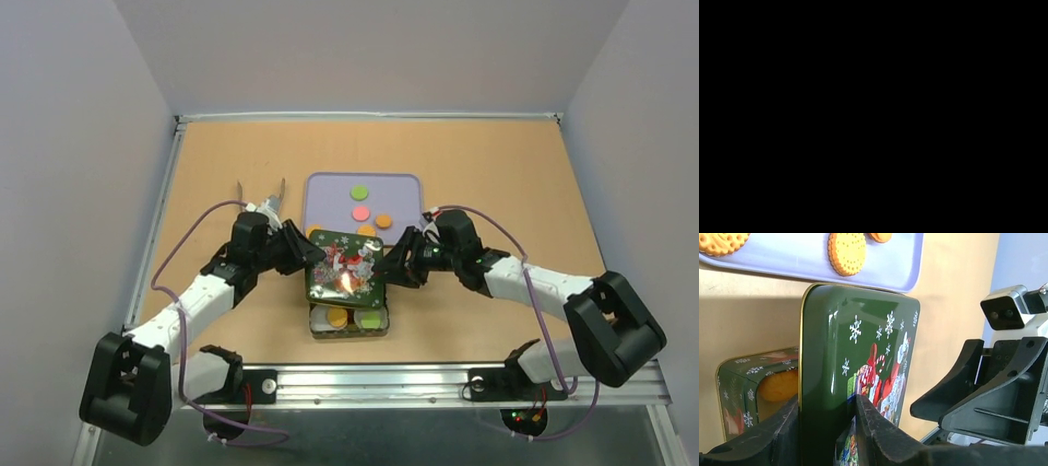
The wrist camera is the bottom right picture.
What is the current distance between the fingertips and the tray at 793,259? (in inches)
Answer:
5.2 in.
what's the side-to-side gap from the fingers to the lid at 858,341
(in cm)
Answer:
Right by 1.5 cm.
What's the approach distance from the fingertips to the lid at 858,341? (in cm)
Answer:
1.5 cm.
